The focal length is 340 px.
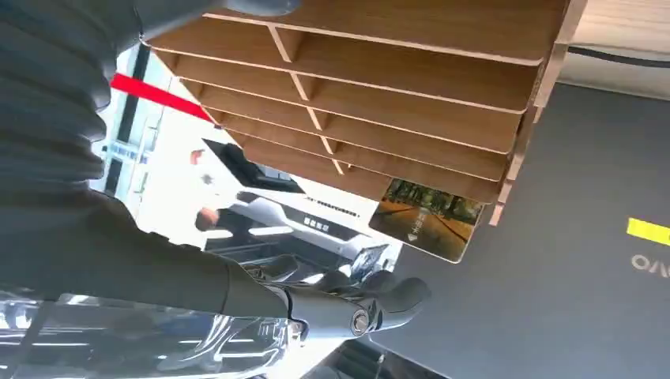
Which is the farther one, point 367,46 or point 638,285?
point 638,285

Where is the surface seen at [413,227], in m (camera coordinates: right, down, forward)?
(0.044, 0.019, 0.193)

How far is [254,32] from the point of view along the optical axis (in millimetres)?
168

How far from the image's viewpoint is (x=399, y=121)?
0.515 ft

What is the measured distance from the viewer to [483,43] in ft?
0.325

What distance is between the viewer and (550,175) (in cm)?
26.7

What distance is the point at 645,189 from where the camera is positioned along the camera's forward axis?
9.76 inches

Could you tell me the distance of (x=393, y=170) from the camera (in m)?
0.204

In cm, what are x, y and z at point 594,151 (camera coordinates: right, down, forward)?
(20.3, -3.3, 26.5)

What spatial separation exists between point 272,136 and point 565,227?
0.225m

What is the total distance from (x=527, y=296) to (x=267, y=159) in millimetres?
217

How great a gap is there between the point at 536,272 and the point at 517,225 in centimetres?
3.6

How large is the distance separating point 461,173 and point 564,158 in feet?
0.515

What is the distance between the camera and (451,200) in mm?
192

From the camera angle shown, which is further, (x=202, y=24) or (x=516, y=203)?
(x=516, y=203)

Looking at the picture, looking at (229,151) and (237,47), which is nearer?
(237,47)

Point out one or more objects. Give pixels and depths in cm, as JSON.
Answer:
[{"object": "card", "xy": [425, 219], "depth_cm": 19.2}]

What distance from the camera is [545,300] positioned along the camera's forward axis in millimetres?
237
